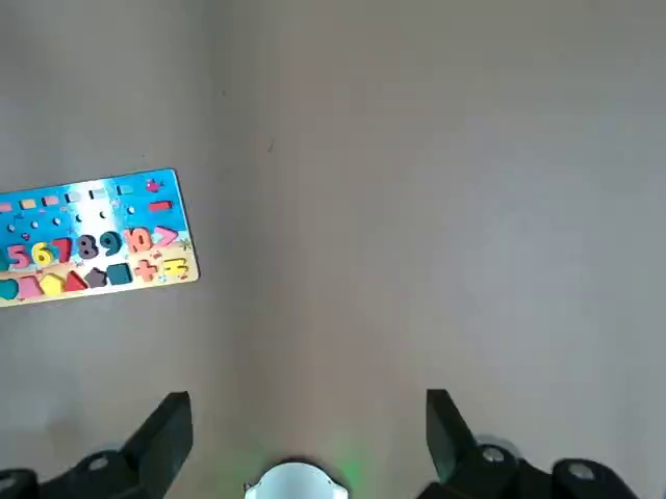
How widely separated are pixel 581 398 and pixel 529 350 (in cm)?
13.5

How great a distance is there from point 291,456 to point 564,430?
1.592 ft

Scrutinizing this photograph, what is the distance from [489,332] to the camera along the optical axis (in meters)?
0.662

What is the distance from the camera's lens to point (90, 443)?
717mm

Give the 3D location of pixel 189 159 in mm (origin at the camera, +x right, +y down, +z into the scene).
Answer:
(-216, -137, 601)

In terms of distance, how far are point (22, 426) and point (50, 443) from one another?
56 mm

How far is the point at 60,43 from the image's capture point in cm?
56.3

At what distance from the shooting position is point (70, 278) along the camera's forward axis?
25.16 inches

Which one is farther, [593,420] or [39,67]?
[593,420]

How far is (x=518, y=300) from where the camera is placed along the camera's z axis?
0.649 m

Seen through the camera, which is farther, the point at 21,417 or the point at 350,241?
the point at 21,417

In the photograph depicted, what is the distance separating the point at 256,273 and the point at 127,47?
0.374 metres

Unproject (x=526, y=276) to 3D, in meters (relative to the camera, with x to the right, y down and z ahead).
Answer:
(0.305, 0.039, 0.638)

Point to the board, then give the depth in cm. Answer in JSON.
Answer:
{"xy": [95, 225], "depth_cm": 61.9}

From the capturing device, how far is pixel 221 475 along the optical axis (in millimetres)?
732

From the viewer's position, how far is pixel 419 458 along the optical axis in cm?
72.1

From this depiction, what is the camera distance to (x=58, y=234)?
0.622m
